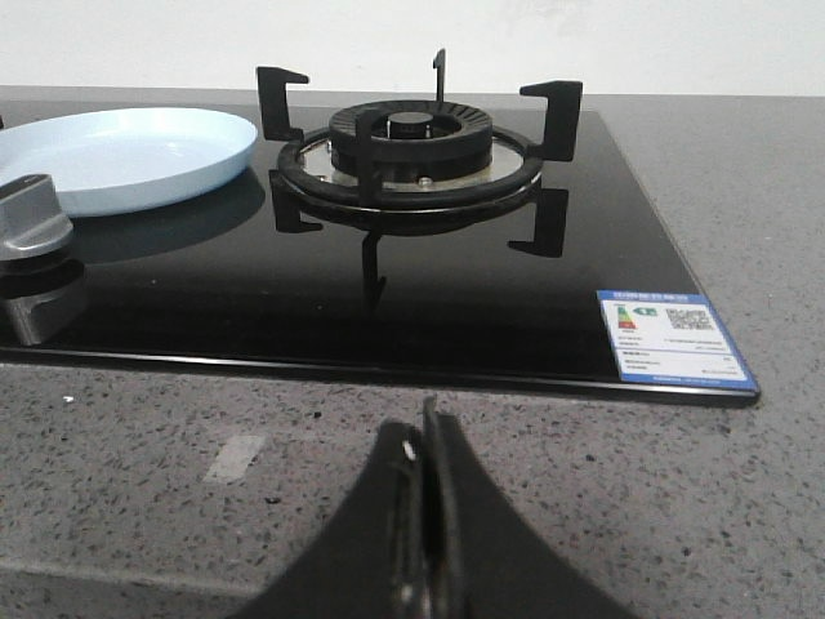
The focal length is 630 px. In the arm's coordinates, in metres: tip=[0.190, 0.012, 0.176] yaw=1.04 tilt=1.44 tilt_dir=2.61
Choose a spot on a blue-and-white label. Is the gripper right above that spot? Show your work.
Blue-and-white label: at (670, 338)
Going straight down, the gripper lands: below the image
Gap right in the image ~ 0.097 m
Gap up in the image ~ 0.123 m
Image right, in the arm's axes = (cos(yaw), sin(yaw)) = (cos(1.04), sin(1.04)) = (0.506, 0.862)
Image up, in the arm's axes = (-sin(yaw), cos(yaw)) = (-0.862, 0.506)
Move = gap right * image right + gap up * image up = 0.097 * (0.506, 0.862) + 0.123 * (-0.862, 0.506) = (-0.057, 0.146) m
Goal = tip + move = (0.190, 0.012) + (-0.057, 0.146) = (0.133, 0.158) m
Distance to move = sqrt((-0.057)**2 + 0.146**2) = 0.157 m
Lined up (within 0.02 m)? 0.157 >= 0.02, so no
